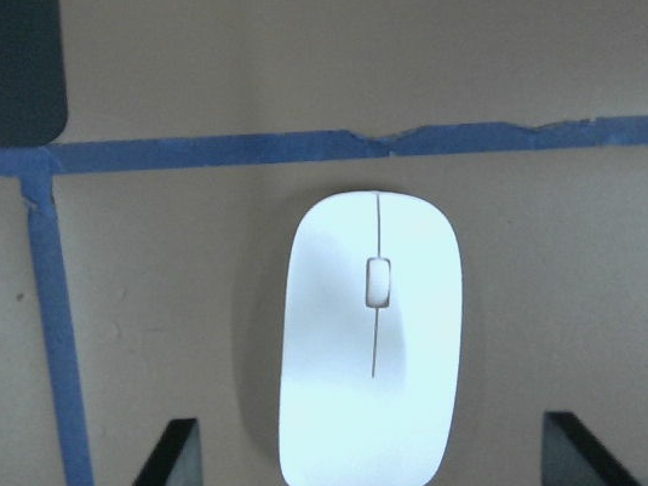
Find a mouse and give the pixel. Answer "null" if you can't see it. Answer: (372, 376)
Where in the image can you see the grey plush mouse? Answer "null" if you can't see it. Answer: null
